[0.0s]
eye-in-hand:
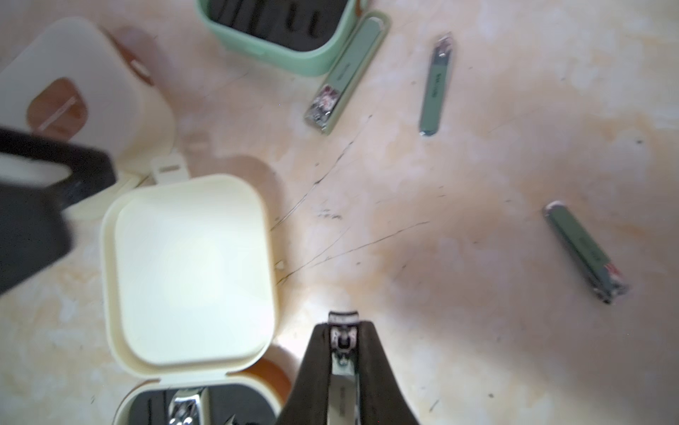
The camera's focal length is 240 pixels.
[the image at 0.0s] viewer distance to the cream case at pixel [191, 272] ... 15.7cm
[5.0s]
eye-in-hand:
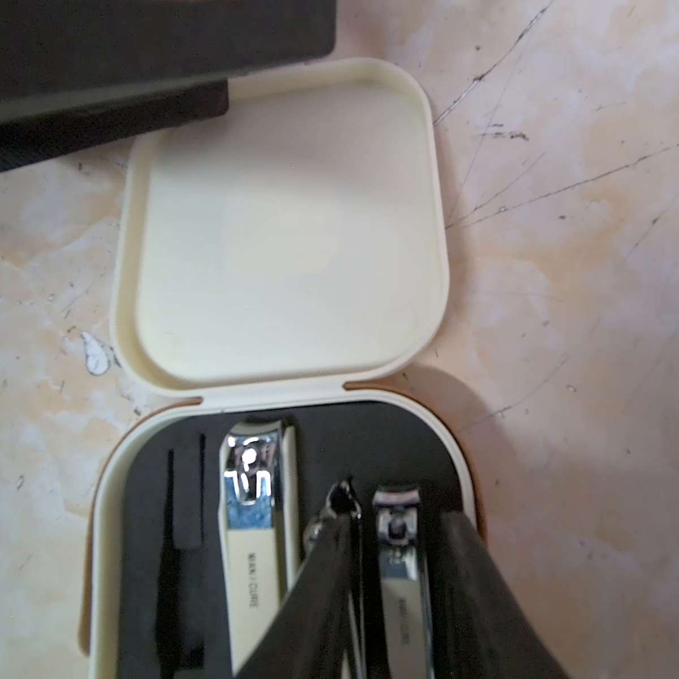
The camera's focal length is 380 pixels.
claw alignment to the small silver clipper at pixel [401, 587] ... 0.3cm right, 1.2cm down
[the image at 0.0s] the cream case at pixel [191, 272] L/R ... left
